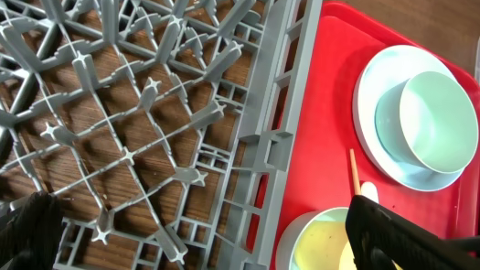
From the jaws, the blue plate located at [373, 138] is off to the right as seen in the photo.
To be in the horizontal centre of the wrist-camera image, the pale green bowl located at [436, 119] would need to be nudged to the left.
